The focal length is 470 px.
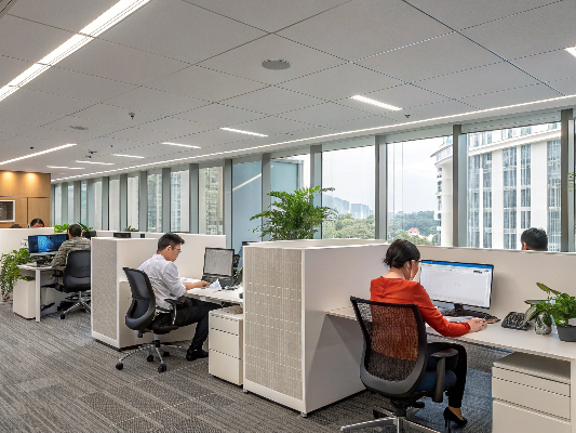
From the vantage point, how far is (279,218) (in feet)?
18.3

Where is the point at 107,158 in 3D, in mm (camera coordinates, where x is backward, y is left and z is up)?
(-9550, 3739, 1196)

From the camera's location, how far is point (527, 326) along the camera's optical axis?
113 inches

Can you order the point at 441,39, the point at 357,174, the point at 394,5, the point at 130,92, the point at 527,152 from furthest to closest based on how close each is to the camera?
the point at 357,174
the point at 527,152
the point at 130,92
the point at 441,39
the point at 394,5

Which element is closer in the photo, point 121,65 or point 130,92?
point 121,65

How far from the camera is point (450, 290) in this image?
340 centimetres

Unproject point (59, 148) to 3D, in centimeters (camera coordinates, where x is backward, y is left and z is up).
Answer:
(-809, 402, 119)

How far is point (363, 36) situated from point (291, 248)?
152 centimetres

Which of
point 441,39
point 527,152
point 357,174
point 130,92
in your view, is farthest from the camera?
point 357,174

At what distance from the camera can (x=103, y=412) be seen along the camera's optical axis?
3209 mm

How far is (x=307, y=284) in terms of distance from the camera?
3.19m

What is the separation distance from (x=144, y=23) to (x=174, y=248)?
2056mm

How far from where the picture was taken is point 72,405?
3328mm

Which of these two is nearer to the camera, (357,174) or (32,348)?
(32,348)

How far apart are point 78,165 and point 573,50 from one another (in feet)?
32.4

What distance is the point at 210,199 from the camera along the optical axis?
1034cm

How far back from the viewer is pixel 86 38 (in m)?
3.17

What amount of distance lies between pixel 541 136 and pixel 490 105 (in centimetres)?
117

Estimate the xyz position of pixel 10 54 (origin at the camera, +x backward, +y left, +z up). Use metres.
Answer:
(-3.43, 2.09, 1.21)

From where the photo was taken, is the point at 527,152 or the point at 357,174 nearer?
the point at 527,152

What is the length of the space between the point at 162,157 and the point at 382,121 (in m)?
5.06

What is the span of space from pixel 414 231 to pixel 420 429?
4.67 meters

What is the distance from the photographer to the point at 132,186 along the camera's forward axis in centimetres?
1278
